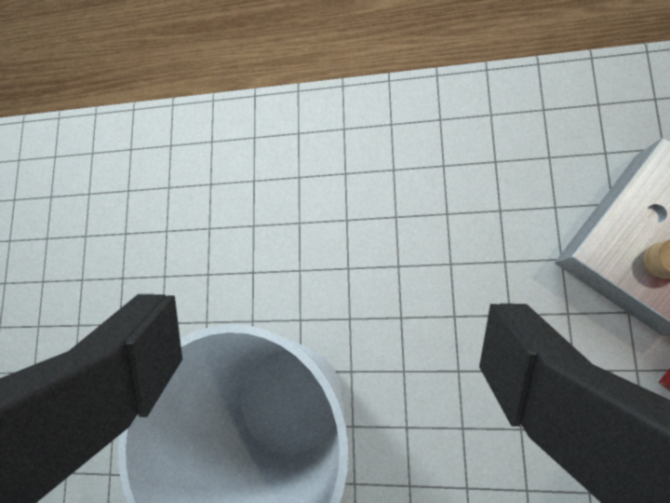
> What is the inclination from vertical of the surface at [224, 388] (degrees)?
9 degrees
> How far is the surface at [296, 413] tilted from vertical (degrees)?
90 degrees
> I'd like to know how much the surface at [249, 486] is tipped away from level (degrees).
81 degrees
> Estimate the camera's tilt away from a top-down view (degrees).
13 degrees
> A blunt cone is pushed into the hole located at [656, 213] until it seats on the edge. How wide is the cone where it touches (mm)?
9 millimeters
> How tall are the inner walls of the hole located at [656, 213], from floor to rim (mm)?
4 millimeters
